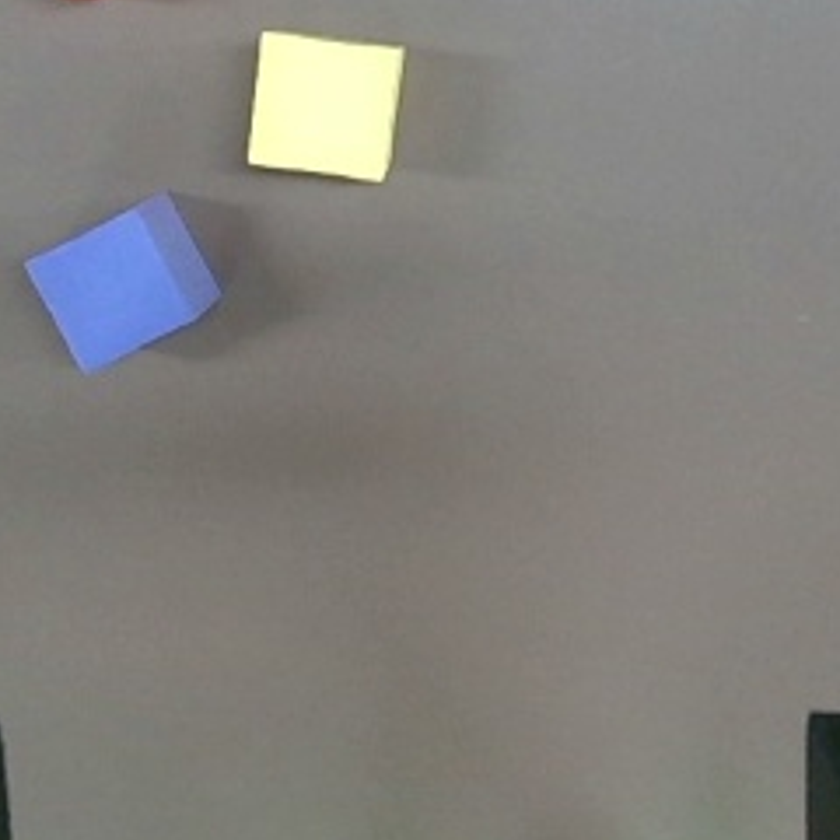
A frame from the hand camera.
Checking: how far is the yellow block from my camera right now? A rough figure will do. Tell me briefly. Roughly 610 mm.
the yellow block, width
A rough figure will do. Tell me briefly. About 61 mm.
